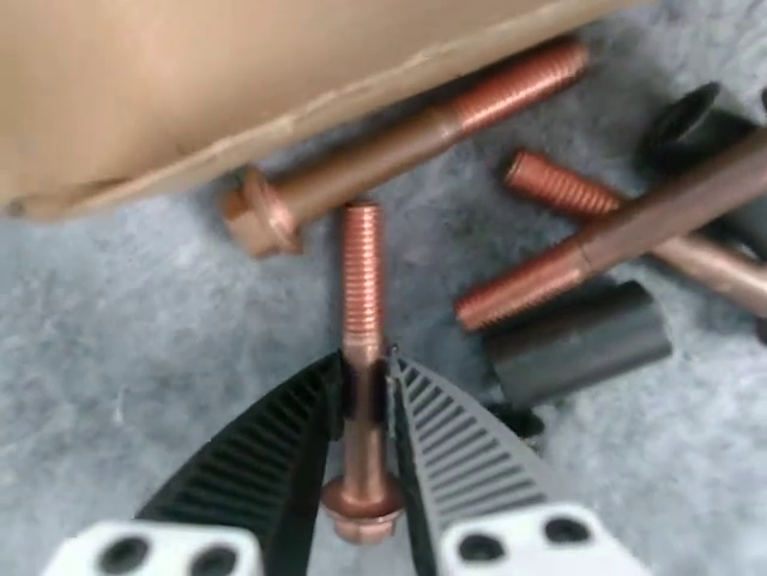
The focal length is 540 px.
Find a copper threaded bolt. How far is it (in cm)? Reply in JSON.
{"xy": [363, 501], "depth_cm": 12.0}
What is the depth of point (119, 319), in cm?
12.6
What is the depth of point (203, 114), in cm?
11.1
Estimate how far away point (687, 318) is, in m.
0.118
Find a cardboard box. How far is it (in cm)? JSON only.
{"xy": [237, 87], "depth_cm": 11.0}
